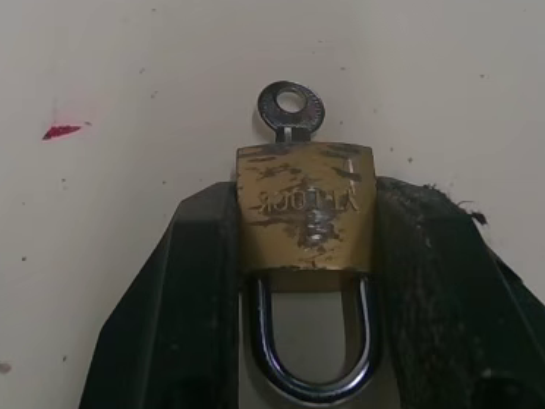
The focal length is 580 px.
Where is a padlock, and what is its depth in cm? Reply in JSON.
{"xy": [306, 194], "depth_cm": 9.1}
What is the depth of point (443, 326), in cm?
6.5
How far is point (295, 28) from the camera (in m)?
0.125
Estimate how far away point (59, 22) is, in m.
0.128
